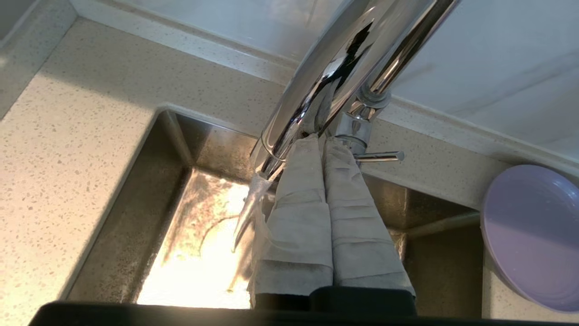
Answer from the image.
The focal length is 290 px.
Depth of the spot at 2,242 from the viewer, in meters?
Somewhere near 0.303 meters.
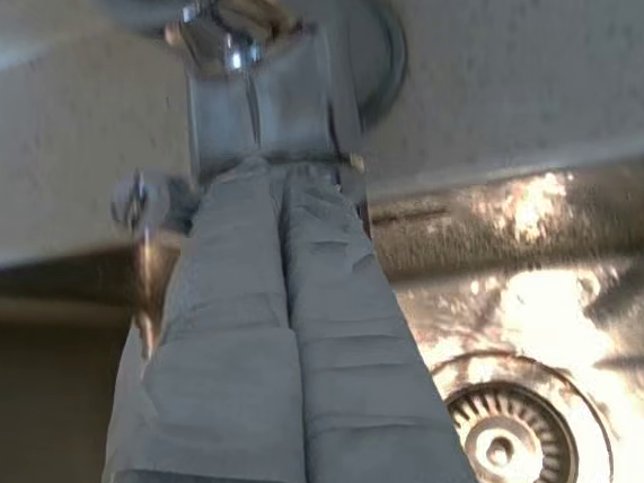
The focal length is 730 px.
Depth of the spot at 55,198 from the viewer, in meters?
Somewhere near 0.281 meters.
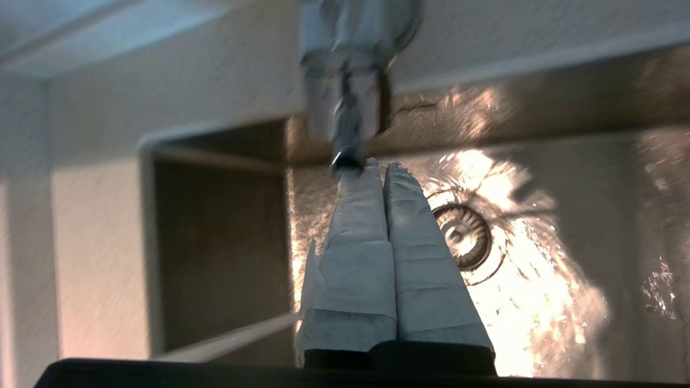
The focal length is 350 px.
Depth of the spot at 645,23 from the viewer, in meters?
Somewhere near 0.167 meters.
